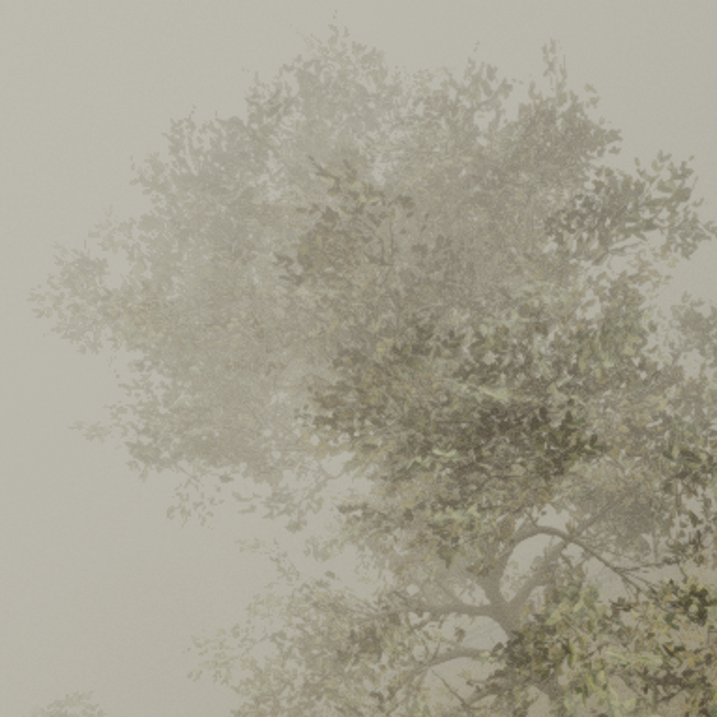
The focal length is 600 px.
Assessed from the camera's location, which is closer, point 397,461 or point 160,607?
point 397,461

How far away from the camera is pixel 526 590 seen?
12166 mm

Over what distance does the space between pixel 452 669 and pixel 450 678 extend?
1099 mm

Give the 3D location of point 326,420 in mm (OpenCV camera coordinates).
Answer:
(-321, 763, 7224)

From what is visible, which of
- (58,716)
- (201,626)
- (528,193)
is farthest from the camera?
(201,626)

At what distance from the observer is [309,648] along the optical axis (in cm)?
1361

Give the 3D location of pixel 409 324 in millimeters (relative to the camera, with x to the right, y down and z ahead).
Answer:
(756, -431, 8255)

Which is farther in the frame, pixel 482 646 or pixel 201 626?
pixel 201 626

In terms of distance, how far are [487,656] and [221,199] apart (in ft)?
30.4

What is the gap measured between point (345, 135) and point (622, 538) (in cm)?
1040

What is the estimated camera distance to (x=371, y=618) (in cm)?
1270

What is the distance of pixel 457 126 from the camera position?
1053cm

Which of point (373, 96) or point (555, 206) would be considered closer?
point (555, 206)

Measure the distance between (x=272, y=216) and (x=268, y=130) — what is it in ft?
4.94

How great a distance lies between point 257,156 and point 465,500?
21.6 feet

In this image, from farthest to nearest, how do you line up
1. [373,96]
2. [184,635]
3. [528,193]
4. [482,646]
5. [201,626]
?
[201,626], [184,635], [482,646], [373,96], [528,193]

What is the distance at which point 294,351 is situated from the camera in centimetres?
1182

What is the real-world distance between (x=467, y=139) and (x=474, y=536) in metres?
7.60

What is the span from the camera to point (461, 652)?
12043 mm

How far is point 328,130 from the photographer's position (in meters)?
13.1
